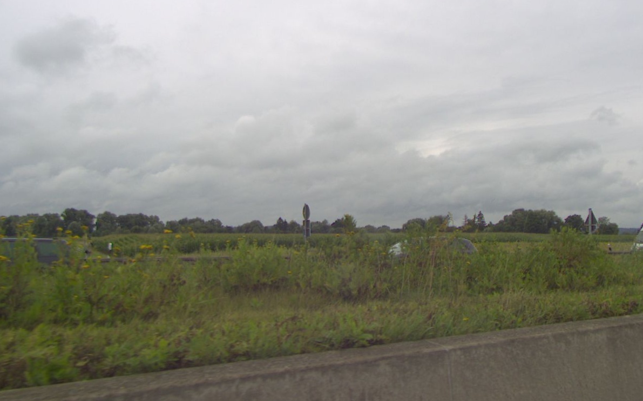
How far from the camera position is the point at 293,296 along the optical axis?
4.09 metres

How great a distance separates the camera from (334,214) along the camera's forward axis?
5337mm

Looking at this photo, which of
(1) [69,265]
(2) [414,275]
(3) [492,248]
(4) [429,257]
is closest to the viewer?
(1) [69,265]

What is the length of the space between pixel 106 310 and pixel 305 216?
77.0 feet

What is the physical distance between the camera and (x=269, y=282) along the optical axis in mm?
4477

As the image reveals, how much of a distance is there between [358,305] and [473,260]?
240 cm

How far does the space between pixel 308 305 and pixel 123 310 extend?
4.34 feet

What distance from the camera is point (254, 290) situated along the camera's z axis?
4249 mm

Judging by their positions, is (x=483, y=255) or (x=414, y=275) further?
(x=483, y=255)

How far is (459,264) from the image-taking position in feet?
17.3

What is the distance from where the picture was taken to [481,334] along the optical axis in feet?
9.02

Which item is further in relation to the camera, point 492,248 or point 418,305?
point 492,248

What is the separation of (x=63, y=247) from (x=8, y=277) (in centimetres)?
83

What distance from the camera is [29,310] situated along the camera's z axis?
320 cm

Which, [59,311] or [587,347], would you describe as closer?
[587,347]

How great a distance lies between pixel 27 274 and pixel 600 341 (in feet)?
11.9

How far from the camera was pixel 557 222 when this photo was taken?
6.21m

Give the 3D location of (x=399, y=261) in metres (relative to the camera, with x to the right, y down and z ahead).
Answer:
(0.80, 0.60, 5.37)

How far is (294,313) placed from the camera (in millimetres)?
3631

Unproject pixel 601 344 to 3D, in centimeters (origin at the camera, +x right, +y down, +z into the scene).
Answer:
(165, 82, 311)

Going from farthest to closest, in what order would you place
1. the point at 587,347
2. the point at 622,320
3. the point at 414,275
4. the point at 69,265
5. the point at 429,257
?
the point at 429,257
the point at 414,275
the point at 69,265
the point at 622,320
the point at 587,347

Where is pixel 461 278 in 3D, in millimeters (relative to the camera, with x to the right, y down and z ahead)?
(1351, 729, 5107)

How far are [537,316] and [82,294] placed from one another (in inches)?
121
